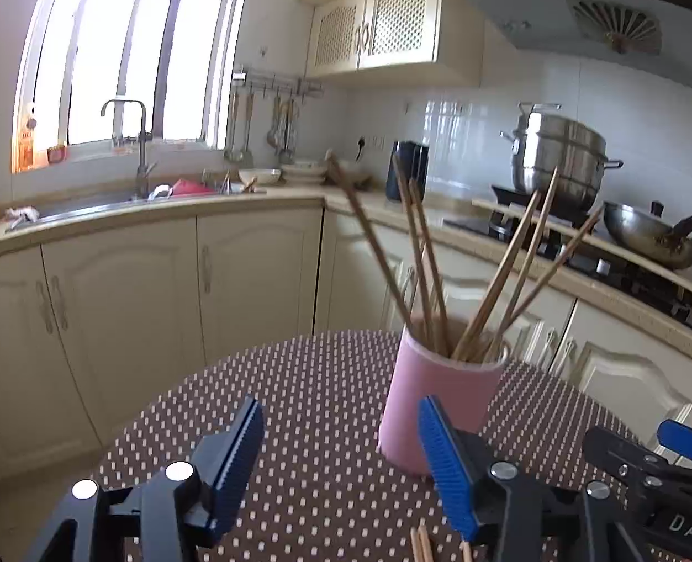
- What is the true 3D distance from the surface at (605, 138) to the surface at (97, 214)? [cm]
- 155.3cm.
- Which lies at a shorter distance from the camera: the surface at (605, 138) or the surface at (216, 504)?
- The surface at (216, 504).
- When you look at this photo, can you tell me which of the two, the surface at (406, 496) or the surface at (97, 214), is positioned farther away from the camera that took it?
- The surface at (97, 214).
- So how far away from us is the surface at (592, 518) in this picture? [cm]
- 4.7cm.
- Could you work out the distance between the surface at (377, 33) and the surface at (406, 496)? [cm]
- 149.1cm.
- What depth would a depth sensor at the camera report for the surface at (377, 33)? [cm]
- 111.9cm.
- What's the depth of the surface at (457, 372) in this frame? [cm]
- 20.7cm.
